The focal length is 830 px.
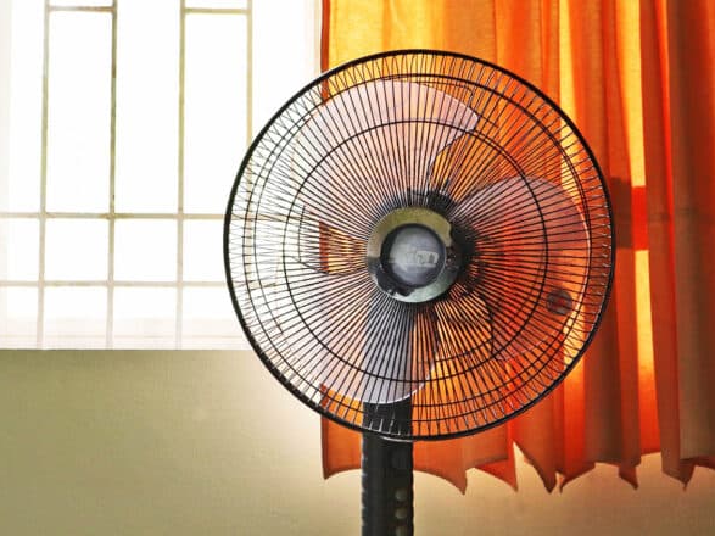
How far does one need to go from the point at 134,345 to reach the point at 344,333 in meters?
0.72

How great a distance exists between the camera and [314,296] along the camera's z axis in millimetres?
1088

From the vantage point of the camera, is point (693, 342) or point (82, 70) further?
point (82, 70)

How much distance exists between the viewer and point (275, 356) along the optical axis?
1.14m

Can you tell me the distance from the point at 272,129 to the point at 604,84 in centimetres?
71

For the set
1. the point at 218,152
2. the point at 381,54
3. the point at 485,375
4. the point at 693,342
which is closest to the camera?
the point at 381,54

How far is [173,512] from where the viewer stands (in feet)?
5.21

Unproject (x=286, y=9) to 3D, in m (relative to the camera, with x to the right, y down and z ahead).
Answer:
(-0.15, -0.55, 1.76)

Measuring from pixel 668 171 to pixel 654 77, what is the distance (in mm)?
174

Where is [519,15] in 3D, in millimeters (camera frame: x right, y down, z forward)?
(296, -462, 1501)

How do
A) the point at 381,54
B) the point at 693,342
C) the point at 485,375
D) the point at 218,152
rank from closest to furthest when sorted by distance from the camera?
the point at 381,54, the point at 485,375, the point at 693,342, the point at 218,152

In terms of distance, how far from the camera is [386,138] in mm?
1053

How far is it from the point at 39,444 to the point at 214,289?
1.47ft

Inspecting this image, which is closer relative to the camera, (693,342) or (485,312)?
(485,312)

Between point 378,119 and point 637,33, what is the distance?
725 mm

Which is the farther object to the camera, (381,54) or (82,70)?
(82,70)

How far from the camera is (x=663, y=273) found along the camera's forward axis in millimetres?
1466

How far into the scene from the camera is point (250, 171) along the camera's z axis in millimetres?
1083

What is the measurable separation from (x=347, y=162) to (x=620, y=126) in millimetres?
680

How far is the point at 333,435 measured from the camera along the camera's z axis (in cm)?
149

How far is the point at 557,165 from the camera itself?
1133mm

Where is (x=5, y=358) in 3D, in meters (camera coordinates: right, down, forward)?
(-0.67, 0.17, 1.61)

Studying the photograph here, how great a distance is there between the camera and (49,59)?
1.76 metres
